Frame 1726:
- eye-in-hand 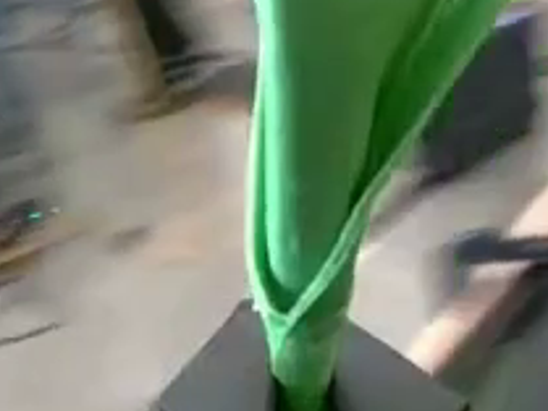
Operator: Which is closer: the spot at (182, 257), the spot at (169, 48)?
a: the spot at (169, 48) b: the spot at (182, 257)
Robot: b
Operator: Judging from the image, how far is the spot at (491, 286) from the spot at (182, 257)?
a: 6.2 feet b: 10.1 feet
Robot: a
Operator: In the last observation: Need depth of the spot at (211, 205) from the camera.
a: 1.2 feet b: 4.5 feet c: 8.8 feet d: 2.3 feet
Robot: c
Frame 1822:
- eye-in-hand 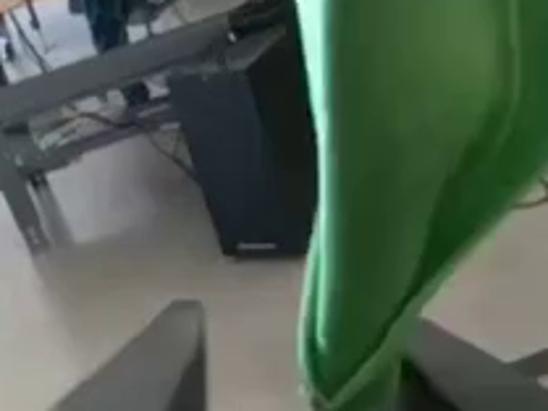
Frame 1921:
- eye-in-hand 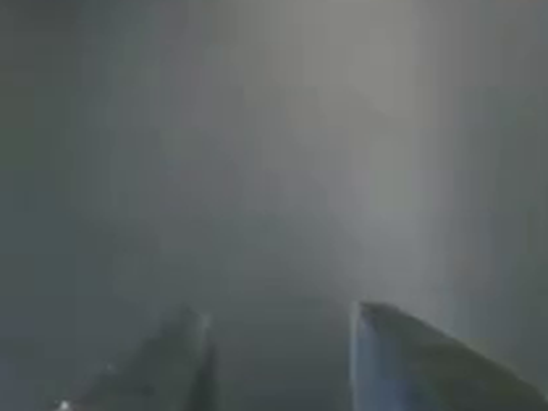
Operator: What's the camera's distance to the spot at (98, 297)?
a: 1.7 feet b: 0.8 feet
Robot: b
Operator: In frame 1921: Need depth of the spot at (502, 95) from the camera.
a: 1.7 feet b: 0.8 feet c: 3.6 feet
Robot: b
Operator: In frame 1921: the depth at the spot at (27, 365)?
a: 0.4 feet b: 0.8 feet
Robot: b
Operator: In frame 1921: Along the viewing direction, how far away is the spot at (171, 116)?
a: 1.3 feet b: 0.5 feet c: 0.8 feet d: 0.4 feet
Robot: c
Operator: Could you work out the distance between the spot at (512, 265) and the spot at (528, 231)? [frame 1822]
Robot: 0.5 feet
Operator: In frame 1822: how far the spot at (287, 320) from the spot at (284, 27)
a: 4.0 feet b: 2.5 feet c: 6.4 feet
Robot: b
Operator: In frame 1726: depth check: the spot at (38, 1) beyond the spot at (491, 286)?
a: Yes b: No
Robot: a
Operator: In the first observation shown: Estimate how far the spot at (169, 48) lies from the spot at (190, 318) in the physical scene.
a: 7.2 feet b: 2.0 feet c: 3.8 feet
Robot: a
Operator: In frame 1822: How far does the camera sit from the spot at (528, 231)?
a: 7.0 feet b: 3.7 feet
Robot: a
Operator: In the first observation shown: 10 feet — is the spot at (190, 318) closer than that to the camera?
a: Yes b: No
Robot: a
